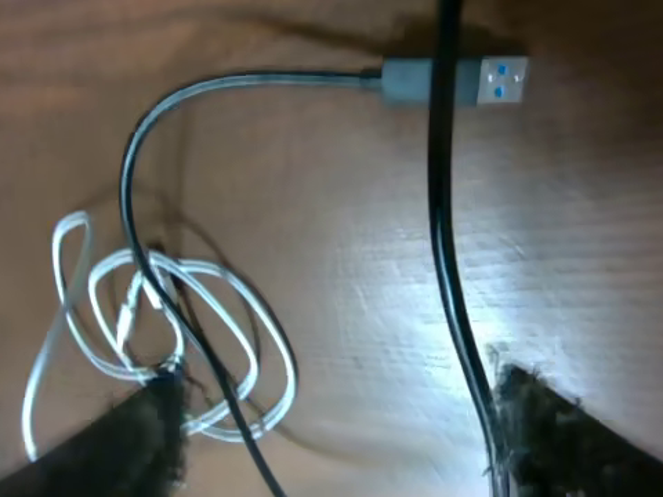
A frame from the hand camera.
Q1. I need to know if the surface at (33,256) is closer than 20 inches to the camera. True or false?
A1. true

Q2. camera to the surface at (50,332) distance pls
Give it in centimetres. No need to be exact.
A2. 27 centimetres

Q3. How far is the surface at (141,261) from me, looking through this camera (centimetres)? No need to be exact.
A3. 21 centimetres

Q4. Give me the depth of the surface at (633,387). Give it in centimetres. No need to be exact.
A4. 15 centimetres

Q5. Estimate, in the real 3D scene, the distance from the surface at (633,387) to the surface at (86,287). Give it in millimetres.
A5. 252 millimetres

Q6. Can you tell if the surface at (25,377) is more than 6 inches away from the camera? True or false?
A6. true

